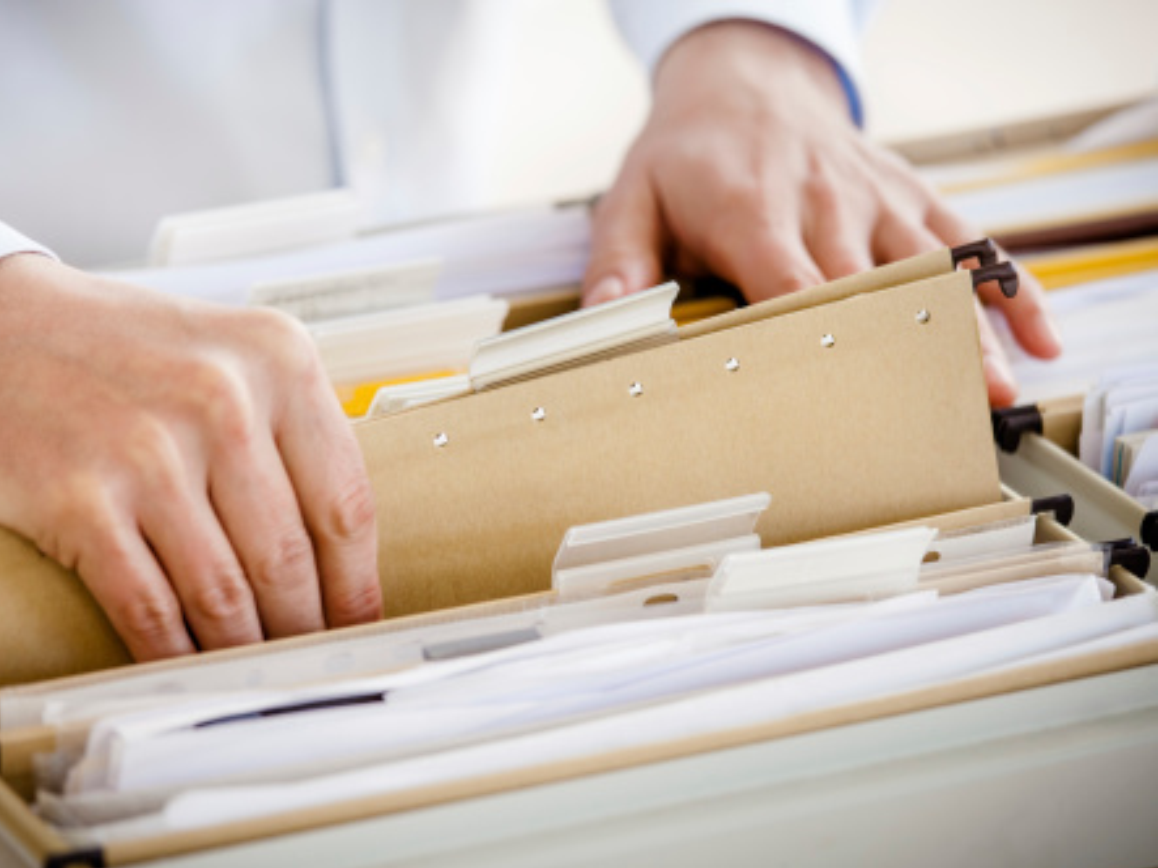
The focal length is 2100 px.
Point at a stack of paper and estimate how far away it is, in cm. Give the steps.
Location: (565, 678)
Edge pixels: (48, 772), (1154, 600)
Span in pixels = sqrt((1154 - 48)**2 + (772 - 600)**2) = 1119 px
Actual span ~ 28.9 cm
Depth = focal length * actual span / span in pixels = 2100 * 28.9 / 1119 = 54.2 cm
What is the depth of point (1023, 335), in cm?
73.7
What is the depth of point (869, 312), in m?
0.595
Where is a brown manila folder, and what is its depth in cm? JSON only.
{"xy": [560, 464], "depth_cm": 60.0}
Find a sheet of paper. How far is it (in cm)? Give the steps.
Location: (568, 688)
Edge pixels: (105, 783), (1093, 586)
Span in pixels = sqrt((1093 - 105)**2 + (783 - 586)**2) = 1007 px
Actual span ~ 26.0 cm
Depth = focal length * actual span / span in pixels = 2100 * 26.0 / 1007 = 54.2 cm
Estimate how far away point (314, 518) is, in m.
0.579
